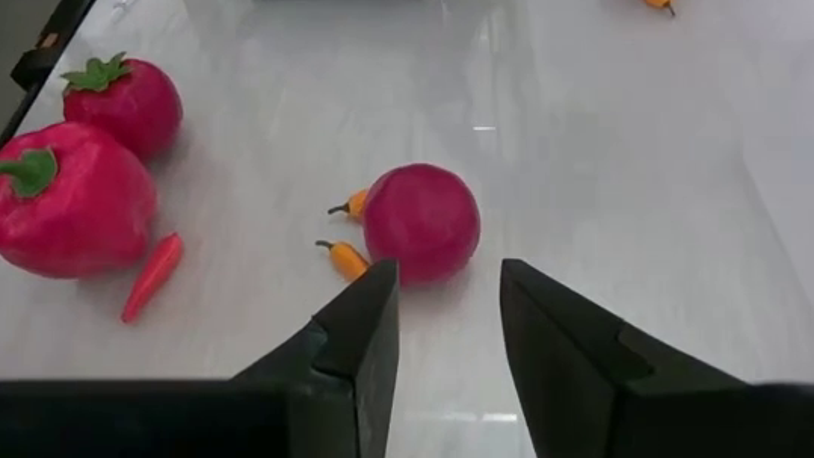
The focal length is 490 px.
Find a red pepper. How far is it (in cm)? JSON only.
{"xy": [67, 197], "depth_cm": 24.1}
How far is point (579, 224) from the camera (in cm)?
31.2
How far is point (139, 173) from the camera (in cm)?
28.0
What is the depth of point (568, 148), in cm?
34.5
